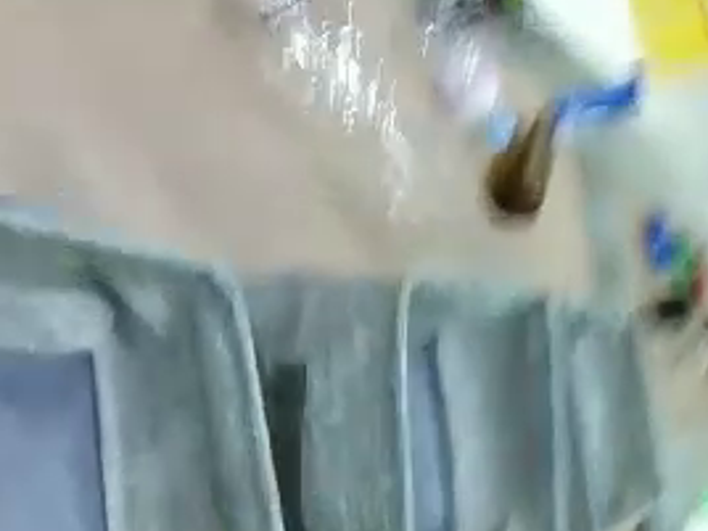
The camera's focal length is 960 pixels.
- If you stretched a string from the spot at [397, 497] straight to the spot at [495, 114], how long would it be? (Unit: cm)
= 57.7
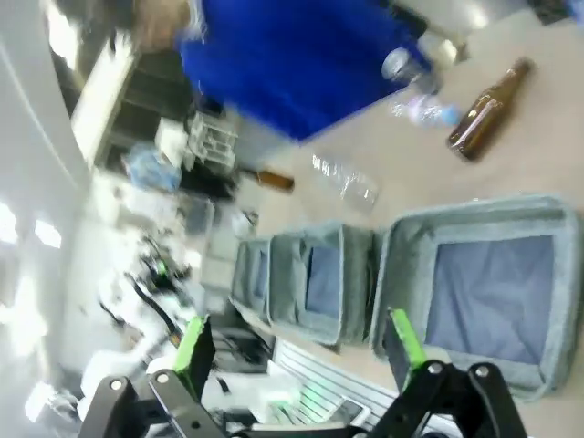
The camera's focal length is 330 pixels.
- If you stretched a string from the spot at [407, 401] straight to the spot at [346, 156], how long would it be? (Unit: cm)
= 76.3
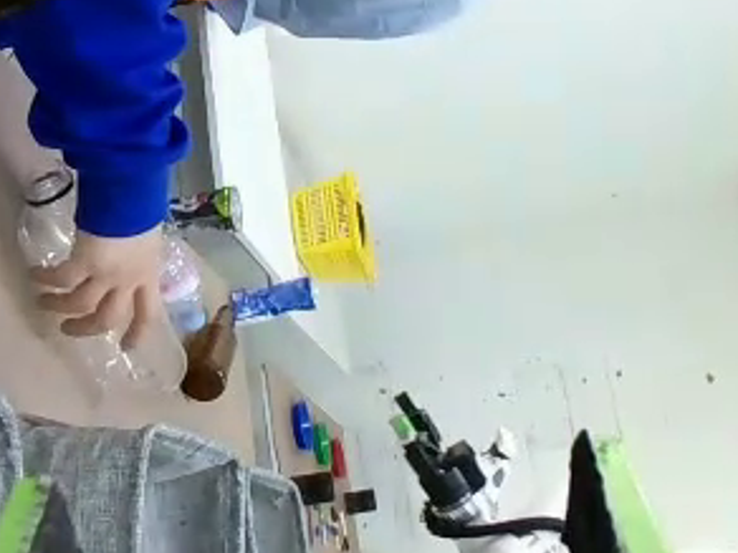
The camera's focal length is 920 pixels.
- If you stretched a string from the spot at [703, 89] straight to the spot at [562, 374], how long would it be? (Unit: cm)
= 142.0
